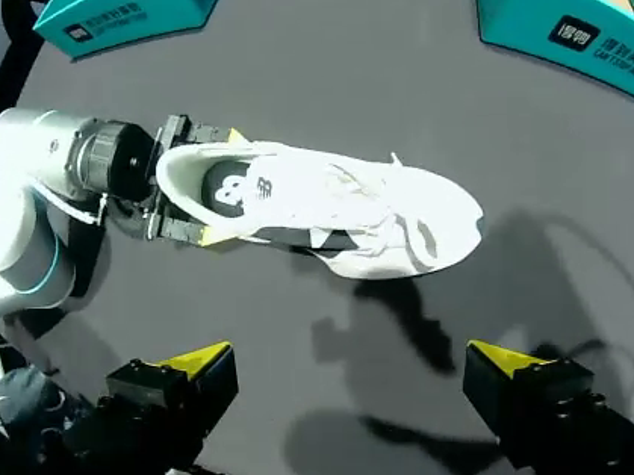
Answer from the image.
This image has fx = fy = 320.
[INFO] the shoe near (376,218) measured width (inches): 3.3
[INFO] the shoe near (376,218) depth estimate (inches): 9.6
